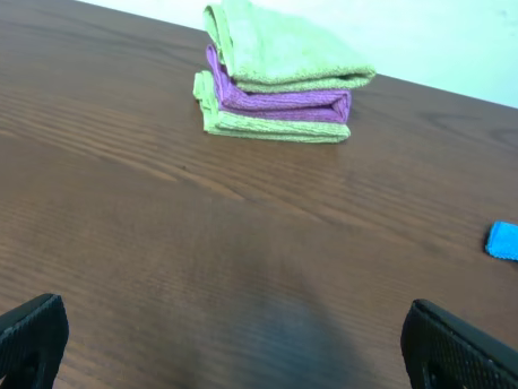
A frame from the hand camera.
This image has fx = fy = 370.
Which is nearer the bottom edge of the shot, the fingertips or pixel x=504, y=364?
pixel x=504, y=364

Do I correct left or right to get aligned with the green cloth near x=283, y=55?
right

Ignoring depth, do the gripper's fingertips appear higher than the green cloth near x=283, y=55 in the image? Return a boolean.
false

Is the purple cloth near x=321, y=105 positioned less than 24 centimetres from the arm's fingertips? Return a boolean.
false

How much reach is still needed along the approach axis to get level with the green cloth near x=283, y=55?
around 30.0 centimetres

